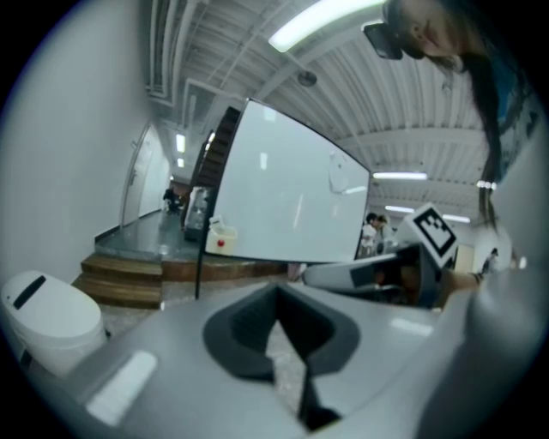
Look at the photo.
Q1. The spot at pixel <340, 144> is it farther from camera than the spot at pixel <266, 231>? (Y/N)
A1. Y

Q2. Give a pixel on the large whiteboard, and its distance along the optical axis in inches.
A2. <284, 196>, 29.4 inches

